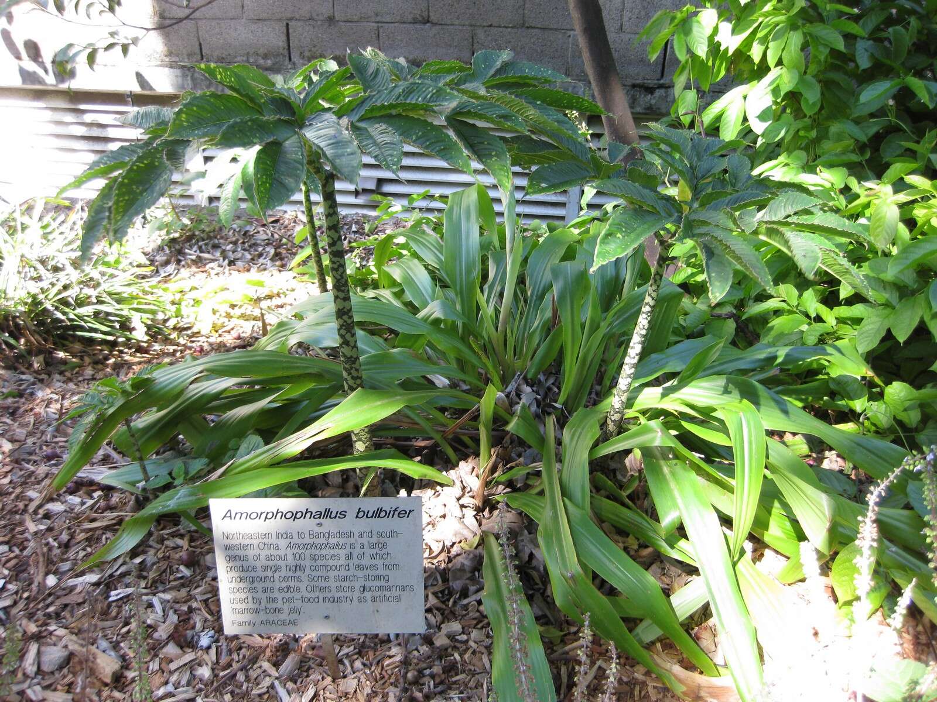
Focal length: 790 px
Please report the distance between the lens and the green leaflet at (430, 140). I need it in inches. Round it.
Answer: 45 in
